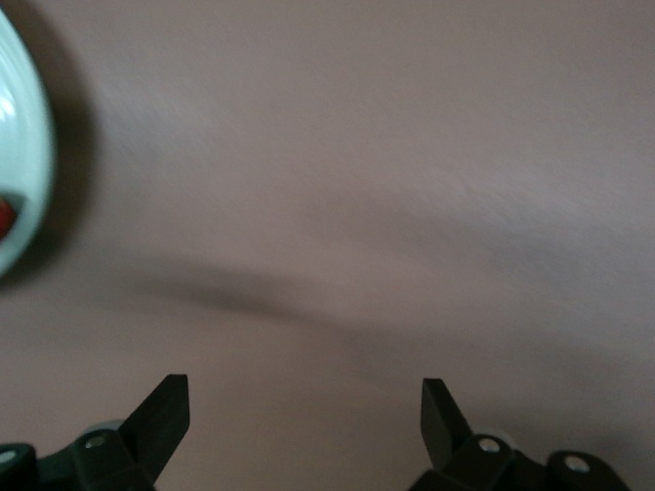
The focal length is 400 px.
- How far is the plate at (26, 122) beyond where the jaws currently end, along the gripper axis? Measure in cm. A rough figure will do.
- about 6 cm
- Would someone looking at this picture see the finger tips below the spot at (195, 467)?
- no
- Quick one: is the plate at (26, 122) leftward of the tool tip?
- yes
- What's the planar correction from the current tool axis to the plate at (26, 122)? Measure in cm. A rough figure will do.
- 15 cm left, 13 cm up
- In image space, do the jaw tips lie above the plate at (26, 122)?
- no
